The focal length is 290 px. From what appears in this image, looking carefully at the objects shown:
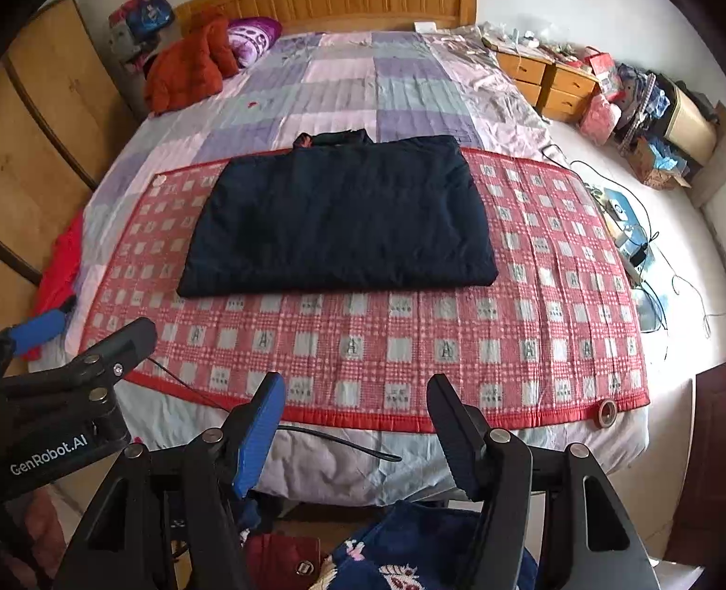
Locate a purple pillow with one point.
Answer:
(251, 37)

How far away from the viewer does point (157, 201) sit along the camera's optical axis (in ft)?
2.44

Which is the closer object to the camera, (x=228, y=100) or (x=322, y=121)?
(x=322, y=121)

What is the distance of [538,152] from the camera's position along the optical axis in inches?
28.95

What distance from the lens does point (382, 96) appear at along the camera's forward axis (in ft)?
2.85

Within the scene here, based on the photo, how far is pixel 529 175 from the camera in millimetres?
682

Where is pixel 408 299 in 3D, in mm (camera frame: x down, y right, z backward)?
(9, 83, -531)

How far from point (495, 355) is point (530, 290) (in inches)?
6.54

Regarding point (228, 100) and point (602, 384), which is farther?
point (228, 100)

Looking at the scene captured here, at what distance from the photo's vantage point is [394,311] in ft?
1.72

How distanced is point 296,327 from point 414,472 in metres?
0.34

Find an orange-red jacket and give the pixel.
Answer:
(188, 75)

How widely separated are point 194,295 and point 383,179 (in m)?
0.48

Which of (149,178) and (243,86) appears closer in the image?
(149,178)

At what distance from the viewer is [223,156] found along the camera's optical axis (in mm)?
800

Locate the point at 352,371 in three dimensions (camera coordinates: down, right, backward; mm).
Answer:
(132, -18, -490)

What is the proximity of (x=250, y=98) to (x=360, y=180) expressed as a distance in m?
0.87

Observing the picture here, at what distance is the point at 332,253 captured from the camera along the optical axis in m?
0.53

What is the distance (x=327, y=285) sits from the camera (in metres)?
0.53
